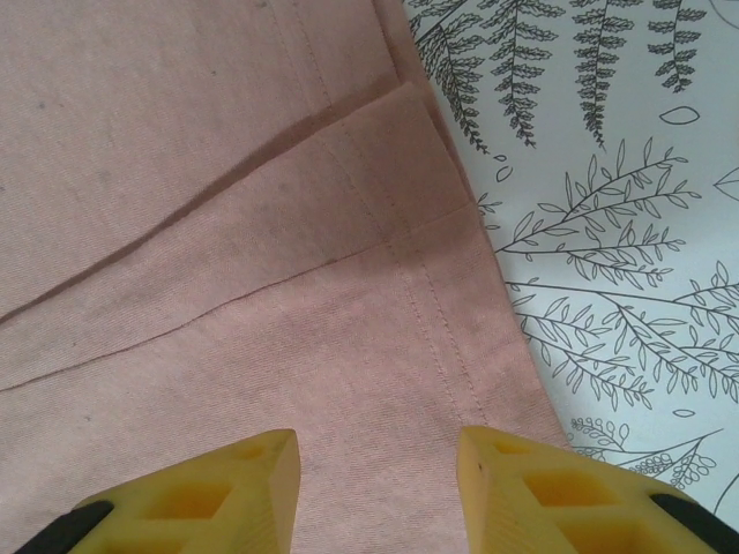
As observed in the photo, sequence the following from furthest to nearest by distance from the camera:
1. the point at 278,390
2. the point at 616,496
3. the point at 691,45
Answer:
1. the point at 278,390
2. the point at 691,45
3. the point at 616,496

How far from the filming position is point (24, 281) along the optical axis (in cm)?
14.9

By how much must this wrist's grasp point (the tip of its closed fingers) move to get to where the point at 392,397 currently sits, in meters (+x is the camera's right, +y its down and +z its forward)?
(0.005, 0.002, 0.048)

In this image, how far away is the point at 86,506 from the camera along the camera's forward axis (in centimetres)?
6.3

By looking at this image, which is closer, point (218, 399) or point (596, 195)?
point (596, 195)

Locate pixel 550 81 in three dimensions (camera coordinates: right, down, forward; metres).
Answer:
(0.047, -0.052, 0.118)

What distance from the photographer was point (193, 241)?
0.139m

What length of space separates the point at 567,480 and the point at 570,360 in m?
0.067

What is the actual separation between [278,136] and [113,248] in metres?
0.065

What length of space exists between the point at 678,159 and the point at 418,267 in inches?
2.94

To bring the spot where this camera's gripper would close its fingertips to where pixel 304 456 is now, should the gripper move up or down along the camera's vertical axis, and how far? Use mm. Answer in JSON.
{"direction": "down", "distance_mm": 24}

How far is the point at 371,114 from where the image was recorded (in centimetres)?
12.5

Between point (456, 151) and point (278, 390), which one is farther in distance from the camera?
point (278, 390)

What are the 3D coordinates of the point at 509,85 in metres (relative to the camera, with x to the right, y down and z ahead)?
(0.037, -0.051, 0.120)

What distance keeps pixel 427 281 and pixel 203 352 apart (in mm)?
76

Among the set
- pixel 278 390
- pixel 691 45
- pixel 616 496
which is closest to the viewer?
pixel 616 496

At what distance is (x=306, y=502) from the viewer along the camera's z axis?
152 mm

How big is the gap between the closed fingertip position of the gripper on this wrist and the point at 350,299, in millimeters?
52

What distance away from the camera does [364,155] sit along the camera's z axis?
0.419ft

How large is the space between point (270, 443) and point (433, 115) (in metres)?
0.092

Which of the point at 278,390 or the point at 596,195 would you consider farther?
the point at 278,390

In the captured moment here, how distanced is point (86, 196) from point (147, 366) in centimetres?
5.8

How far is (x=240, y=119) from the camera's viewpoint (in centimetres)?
13.0

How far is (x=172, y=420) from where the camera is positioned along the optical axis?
0.500 feet

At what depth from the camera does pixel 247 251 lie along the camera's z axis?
137 millimetres

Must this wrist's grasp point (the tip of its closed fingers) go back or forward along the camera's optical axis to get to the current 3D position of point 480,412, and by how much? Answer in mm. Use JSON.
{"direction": "forward", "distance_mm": 45}

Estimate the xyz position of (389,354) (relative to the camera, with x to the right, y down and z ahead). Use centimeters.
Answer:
(0.5, 2.4, 13.8)
